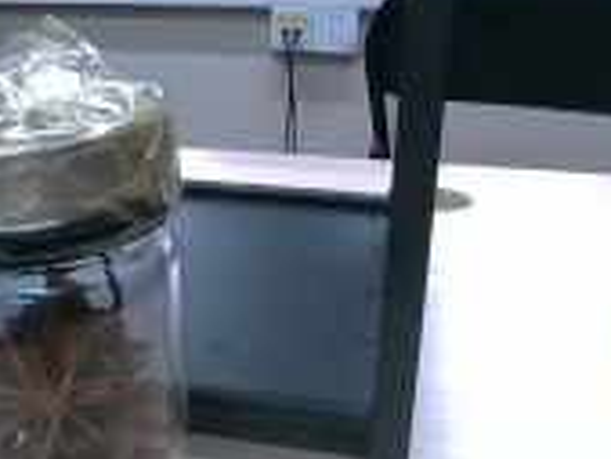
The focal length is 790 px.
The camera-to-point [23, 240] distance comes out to 13.6 cm.
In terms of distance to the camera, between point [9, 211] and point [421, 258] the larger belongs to point [421, 258].
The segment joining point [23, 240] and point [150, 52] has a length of 167.9 cm.
